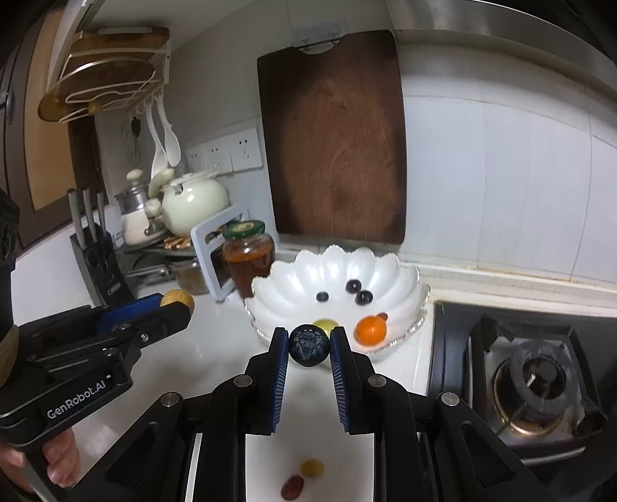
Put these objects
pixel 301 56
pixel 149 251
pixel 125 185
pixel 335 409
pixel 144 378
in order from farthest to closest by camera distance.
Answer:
pixel 125 185
pixel 149 251
pixel 301 56
pixel 144 378
pixel 335 409

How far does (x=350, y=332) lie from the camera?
360 millimetres

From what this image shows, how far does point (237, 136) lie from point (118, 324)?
0.500m

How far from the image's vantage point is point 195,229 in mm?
408

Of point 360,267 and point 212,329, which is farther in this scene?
point 360,267

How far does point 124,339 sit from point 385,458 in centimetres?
12.1

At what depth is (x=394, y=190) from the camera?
38.6cm

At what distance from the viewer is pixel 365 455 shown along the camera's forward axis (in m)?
0.186

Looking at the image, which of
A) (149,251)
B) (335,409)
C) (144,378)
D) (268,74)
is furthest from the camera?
(149,251)

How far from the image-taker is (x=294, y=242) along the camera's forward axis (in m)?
0.565

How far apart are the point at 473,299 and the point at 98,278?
80.7 centimetres

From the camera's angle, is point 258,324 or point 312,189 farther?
point 312,189

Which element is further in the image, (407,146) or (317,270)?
(317,270)

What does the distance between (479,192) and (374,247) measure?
235 millimetres

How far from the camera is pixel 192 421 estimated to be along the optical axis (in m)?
0.059

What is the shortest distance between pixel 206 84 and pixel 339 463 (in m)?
0.747

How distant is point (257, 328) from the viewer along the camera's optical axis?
0.992 feet

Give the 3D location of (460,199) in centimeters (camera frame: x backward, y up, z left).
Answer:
(-36.7, 9.5, -26.6)

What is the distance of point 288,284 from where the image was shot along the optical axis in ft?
1.500

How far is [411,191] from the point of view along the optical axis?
405mm

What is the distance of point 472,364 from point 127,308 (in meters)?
0.362

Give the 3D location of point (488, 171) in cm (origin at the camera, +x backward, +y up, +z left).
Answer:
(-32.2, 14.2, -30.7)

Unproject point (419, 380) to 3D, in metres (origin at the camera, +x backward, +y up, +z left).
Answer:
(-0.264, -0.165, -0.146)
